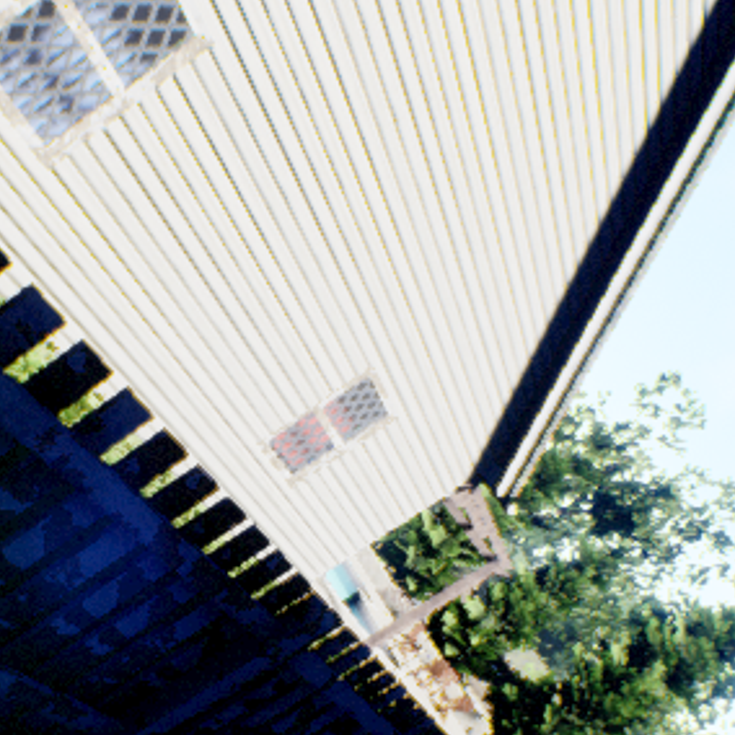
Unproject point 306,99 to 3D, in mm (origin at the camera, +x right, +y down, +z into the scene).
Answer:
(-560, -2117, 7494)

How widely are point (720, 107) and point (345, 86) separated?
397 cm

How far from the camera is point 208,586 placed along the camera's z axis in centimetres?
283

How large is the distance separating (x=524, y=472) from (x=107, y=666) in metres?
9.28

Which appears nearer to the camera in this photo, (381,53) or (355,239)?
(381,53)

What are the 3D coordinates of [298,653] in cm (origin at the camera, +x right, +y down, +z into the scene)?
(-29, 124, 341)

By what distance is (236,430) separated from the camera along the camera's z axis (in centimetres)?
929

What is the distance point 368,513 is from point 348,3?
6.37 metres

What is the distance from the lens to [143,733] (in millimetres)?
3145

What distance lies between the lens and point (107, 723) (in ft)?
10.0

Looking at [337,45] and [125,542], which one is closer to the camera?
[125,542]

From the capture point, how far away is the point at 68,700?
9.44ft

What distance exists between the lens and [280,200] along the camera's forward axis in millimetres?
7909

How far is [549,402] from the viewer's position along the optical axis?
36.3 feet

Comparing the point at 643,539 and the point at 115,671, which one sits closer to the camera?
the point at 115,671

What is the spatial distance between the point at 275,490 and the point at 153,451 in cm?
795

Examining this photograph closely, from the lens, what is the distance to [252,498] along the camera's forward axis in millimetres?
10096

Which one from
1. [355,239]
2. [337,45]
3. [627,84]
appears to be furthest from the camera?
[627,84]

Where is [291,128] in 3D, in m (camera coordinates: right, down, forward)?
(-0.70, -1.92, 7.56)

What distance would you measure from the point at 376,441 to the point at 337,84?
4.43 metres

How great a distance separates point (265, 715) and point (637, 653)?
37498mm

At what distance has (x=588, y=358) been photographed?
35.2 feet

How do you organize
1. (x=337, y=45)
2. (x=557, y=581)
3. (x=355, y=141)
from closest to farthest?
(x=337, y=45) → (x=355, y=141) → (x=557, y=581)
